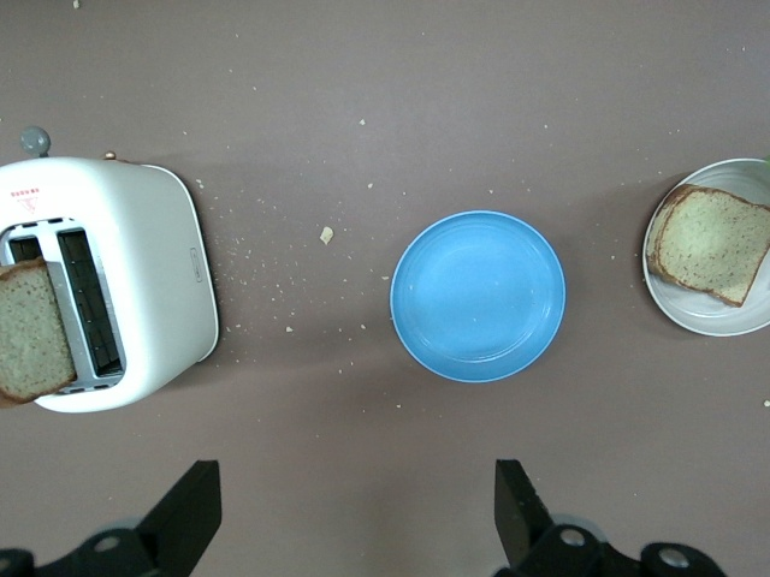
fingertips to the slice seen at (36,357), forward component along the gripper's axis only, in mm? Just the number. 209
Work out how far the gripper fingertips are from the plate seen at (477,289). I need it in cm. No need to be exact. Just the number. 40
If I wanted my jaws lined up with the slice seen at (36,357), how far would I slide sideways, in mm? left: 275
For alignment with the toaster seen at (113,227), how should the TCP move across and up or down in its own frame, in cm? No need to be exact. left: 22, up: 10
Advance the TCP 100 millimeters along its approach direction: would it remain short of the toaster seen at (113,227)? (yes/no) yes
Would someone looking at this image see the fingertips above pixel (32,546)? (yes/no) yes
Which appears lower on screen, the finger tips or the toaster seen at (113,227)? the finger tips
